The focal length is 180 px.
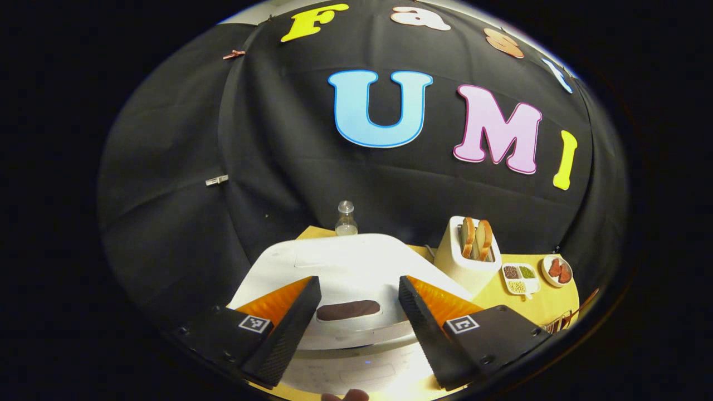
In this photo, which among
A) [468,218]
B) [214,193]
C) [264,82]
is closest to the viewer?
[468,218]

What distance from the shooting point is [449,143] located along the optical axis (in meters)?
0.459

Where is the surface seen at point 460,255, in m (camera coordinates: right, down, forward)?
(0.217, 0.119, 0.314)

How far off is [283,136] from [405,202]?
49.3 centimetres

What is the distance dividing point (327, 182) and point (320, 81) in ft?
1.323

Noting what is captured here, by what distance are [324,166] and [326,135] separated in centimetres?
11.9

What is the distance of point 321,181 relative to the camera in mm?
602

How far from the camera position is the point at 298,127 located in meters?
0.525

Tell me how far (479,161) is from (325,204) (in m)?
0.557

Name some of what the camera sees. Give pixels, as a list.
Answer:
- white rice cooker [345,267]
- glass bottle [346,218]
- dark oval button [348,309]

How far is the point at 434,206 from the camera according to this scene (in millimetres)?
561

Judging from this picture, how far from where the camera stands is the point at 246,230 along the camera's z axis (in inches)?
29.16

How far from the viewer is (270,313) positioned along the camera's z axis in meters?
0.082

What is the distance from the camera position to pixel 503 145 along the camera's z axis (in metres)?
0.393

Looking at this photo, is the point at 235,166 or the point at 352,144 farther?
the point at 235,166

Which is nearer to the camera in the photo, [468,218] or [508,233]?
[468,218]

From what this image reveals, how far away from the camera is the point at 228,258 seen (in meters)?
0.665

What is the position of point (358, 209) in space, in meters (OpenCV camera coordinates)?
(0.004, 0.016, 0.622)
